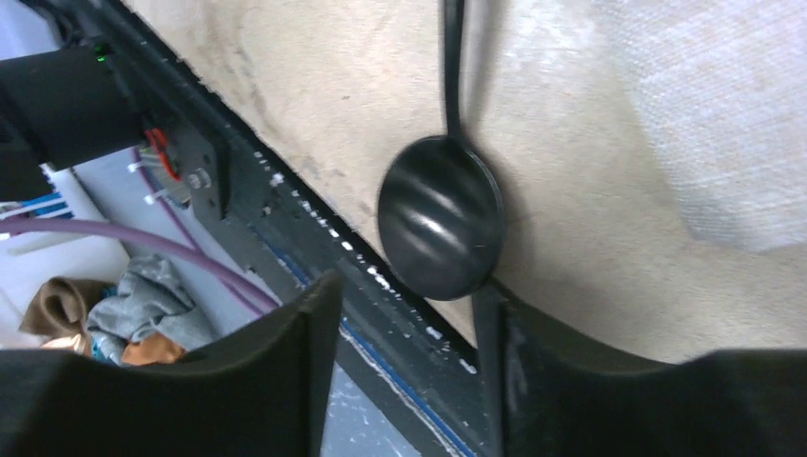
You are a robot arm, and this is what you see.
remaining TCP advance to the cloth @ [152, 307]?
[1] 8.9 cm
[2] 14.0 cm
[2] 14.0 cm

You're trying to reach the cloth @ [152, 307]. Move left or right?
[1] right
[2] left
[2] left

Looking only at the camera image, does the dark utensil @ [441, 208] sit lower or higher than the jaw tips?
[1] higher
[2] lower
[1] higher

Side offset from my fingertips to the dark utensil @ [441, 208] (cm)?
Right: 1.1 cm.

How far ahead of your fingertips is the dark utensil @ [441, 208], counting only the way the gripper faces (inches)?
0.2 in.

